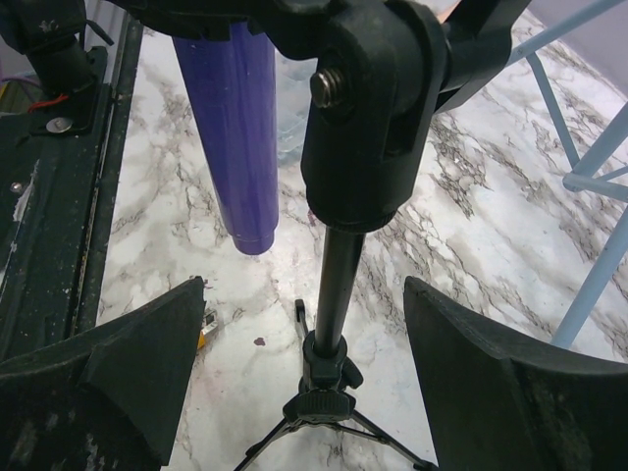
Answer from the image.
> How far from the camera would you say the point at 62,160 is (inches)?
About 17.6 inches
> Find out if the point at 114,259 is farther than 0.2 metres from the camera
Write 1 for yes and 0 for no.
1
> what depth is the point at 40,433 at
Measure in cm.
About 6.4 centimetres
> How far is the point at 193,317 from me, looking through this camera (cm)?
About 13.9 centimetres
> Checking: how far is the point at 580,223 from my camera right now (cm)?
About 42.2 centimetres
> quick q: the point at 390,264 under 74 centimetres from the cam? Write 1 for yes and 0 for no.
1
